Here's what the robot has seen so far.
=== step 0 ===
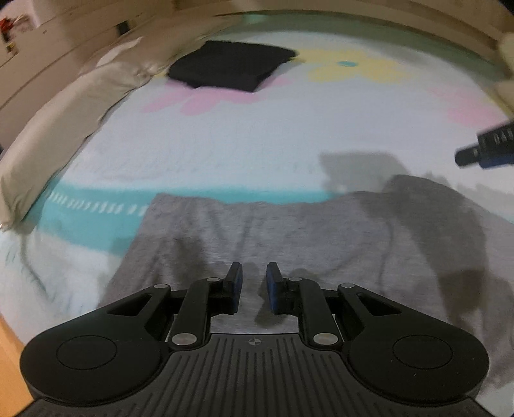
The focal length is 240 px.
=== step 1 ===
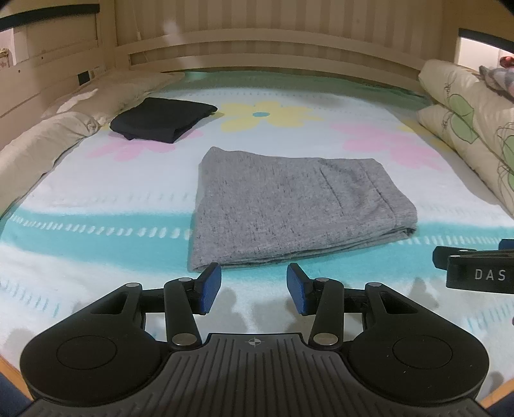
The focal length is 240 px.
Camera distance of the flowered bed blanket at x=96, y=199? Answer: Approx. 33.2 centimeters
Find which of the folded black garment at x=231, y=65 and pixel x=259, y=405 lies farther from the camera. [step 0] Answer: The folded black garment at x=231, y=65
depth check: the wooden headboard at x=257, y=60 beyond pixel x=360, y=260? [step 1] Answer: Yes
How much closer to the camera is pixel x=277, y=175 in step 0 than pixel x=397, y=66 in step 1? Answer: 51.2 centimeters
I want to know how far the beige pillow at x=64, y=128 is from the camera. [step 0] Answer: Approx. 40.6 centimeters
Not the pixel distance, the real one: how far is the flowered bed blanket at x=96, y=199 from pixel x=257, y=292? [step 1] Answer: Approx. 29.1 centimeters
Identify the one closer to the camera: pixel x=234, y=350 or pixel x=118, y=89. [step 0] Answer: Pixel x=234, y=350
